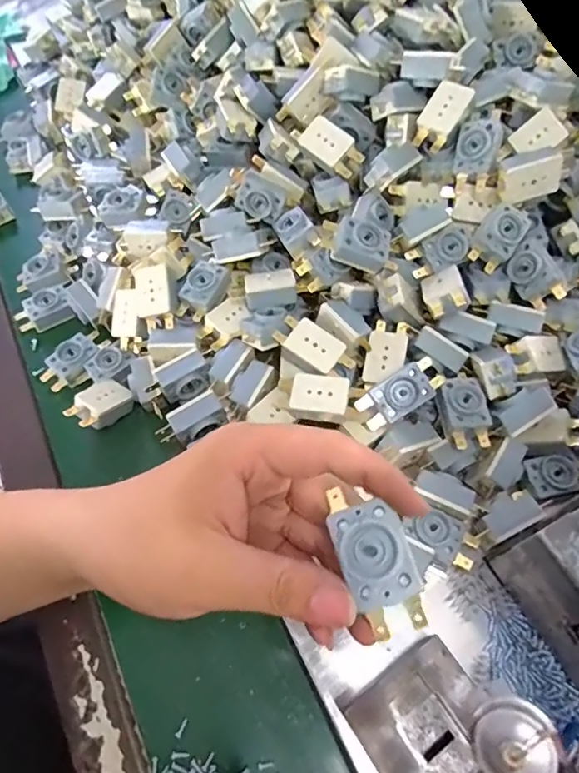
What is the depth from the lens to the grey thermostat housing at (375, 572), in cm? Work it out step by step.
Edges: (337, 486), (387, 639)
Physical size parallel to the image plane ≈ 6.0 cm
Size in the image = √((387 − 337)² + (639 − 486)²) = 161 px
Focal length ≈ 500 px
Depth = focal length × physical size ÷ size in the image = 500 × 6.0 ÷ 161 = 18.6 cm
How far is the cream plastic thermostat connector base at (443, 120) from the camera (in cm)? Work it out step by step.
Edges: (458, 83), (417, 147)
Physical size parallel to the image plane ≈ 5.6 cm
Size in the image = √((458 − 417)² + (147 − 83)²) = 76 px
Depth = focal length × physical size ÷ size in the image = 500 × 5.6 ÷ 76 = 36.8 cm
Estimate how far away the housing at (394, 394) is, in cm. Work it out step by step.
Edges: (368, 428), (444, 377)
Physical size parallel to the image plane ≈ 6.0 cm
Size in the image = √((444 − 368)² + (428 − 377)²) = 92 px
Depth = focal length × physical size ÷ size in the image = 500 × 6.0 ÷ 92 = 32.6 cm
